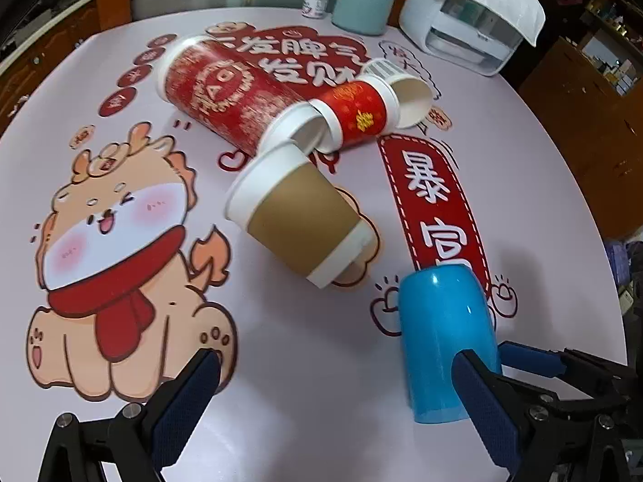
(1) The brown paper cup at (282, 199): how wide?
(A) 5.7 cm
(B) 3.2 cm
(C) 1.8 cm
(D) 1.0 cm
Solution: (A) 5.7 cm
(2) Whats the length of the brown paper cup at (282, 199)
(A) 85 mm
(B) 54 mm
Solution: (A) 85 mm
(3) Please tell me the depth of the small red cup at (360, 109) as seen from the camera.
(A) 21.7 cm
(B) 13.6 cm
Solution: (A) 21.7 cm
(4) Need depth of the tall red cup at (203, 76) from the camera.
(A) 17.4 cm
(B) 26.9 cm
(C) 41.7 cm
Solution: (A) 17.4 cm
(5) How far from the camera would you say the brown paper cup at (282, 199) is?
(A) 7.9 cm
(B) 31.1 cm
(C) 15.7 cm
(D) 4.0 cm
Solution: (C) 15.7 cm
